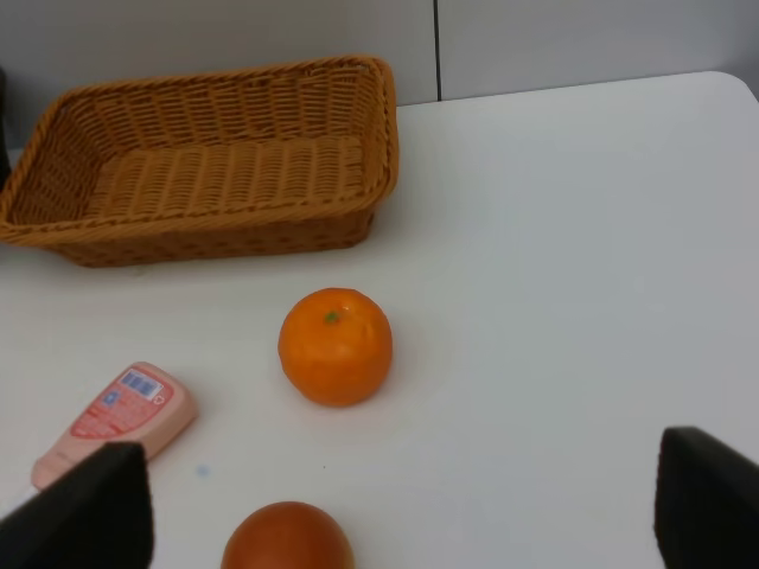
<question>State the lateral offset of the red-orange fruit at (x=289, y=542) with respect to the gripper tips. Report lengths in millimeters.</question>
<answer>44mm left, more or less.</answer>
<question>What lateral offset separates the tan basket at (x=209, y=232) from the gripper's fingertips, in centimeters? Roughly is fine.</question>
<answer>Approximately 12cm left.</answer>
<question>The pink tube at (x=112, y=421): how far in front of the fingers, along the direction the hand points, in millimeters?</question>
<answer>263mm ahead.</answer>
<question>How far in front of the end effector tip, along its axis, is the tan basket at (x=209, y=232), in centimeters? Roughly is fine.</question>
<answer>Something like 39cm.</answer>
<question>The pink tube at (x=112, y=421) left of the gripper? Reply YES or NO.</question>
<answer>YES</answer>
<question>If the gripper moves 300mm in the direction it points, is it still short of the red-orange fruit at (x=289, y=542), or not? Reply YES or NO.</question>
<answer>NO</answer>
